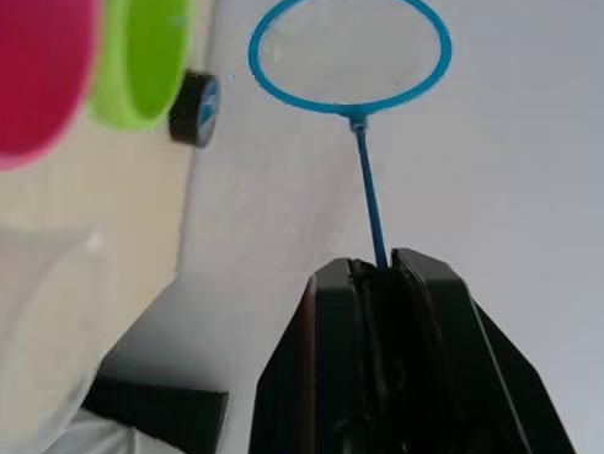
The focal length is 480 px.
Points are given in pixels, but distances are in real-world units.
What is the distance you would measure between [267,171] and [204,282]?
226 millimetres

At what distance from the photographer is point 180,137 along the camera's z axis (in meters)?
0.588

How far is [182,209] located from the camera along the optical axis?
75.1cm

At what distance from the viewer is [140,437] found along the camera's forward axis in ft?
2.529

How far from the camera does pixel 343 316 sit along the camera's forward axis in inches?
2.71

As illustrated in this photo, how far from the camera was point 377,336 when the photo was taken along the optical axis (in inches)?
2.81

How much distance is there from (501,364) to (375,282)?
0.081 ft

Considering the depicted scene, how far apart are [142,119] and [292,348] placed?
0.270m

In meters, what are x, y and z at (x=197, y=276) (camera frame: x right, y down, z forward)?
(-0.179, 0.085, 0.828)

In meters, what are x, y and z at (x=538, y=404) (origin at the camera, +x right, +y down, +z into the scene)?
(0.031, 0.023, 0.060)

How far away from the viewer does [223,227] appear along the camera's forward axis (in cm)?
79.5

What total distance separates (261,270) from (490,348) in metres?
0.756

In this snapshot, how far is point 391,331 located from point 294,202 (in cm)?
69.6

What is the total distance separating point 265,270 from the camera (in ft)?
2.657

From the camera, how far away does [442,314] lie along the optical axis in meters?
0.066

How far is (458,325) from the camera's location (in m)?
0.065

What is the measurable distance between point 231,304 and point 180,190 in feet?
0.771

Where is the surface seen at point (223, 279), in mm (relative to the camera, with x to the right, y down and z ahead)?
(-134, 91, 824)
